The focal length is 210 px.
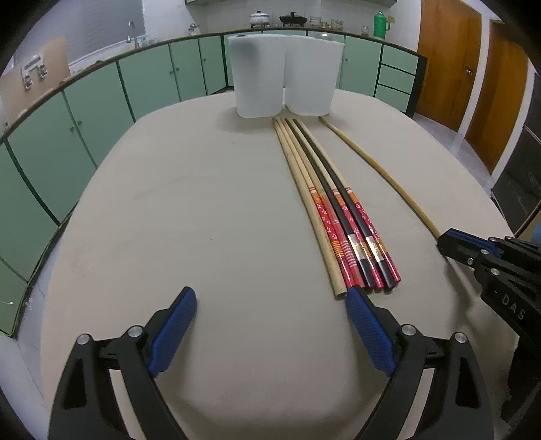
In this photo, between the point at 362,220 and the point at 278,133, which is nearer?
the point at 362,220

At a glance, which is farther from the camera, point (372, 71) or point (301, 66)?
point (372, 71)

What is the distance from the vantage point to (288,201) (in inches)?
6.23

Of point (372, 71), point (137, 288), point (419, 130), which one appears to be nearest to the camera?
point (137, 288)

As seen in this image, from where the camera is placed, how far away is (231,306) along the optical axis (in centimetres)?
11.1

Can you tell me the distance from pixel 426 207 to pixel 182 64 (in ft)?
6.48

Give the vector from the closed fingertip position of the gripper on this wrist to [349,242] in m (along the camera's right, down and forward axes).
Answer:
(0.053, -0.026, 0.001)

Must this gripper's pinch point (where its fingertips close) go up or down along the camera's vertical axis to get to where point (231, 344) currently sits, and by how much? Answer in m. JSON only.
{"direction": "down", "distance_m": 0.027}

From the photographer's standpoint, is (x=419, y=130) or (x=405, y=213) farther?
(x=419, y=130)

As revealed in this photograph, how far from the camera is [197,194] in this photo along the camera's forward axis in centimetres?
16.6

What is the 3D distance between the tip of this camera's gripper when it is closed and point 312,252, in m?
0.03

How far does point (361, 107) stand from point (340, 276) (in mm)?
337

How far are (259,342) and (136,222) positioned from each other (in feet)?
0.45

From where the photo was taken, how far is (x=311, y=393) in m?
0.08

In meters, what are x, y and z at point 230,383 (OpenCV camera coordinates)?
(-0.021, 0.079, 0.084)

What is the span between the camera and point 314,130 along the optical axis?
0.23 m

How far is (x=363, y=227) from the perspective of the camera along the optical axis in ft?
0.45

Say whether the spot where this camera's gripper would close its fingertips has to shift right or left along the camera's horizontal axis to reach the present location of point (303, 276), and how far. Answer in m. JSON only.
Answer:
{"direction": "right", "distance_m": 0.020}

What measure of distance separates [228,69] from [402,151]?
2.42 meters

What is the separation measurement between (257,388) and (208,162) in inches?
7.58

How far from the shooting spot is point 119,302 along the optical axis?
0.11m

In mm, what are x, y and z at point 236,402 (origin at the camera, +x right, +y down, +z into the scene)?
(-17, 88, 77)

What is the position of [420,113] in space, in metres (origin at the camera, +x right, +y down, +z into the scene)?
(1.890, -1.461, 1.769)

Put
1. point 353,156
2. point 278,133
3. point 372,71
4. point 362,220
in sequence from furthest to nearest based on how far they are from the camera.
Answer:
point 372,71, point 278,133, point 353,156, point 362,220

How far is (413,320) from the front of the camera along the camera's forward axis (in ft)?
0.32

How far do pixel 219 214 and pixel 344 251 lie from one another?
3.65 inches

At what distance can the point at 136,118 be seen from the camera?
43.47 inches
